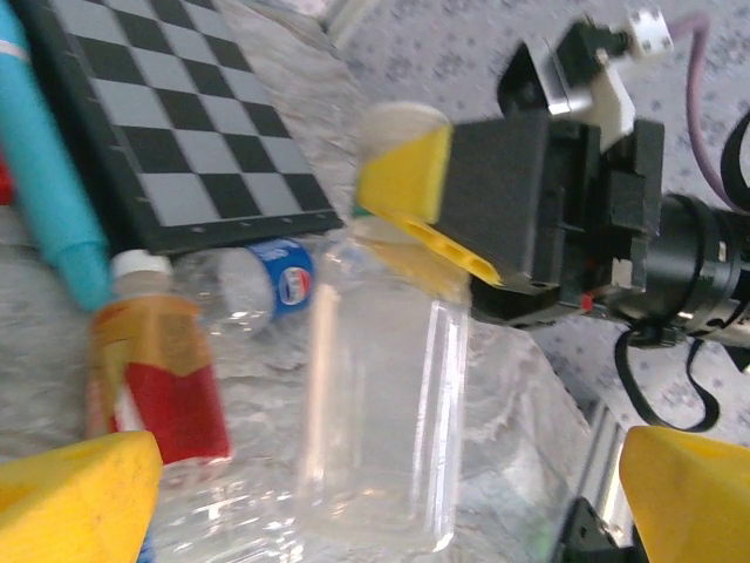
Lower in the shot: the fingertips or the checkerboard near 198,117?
the fingertips
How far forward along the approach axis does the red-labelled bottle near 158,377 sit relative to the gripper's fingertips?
107 mm
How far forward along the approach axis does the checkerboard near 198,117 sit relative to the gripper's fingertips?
304 mm
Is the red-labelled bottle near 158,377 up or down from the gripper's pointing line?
down
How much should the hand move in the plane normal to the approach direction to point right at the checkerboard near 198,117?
left 146 mm and up 34 mm
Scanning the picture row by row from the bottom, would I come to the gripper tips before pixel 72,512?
no
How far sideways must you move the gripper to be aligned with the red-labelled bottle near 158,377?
left 108 mm
